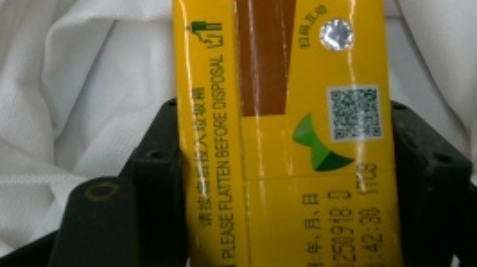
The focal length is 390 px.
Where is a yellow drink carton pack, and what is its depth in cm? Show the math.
Position in the image: (284, 113)
Edges: (185, 158), (392, 141)
Apparent span = sqrt((392 - 185)^2 + (158 - 141)^2) = 208 px
Actual span: about 4.1 cm
Distance = focal length * actual span / apparent span = 390 * 4.1 / 208 = 7.7 cm
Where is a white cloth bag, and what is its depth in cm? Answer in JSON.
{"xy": [33, 72], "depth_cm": 14.3}
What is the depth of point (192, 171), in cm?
7.6
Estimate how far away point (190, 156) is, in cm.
7.6
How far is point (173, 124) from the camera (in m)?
0.087
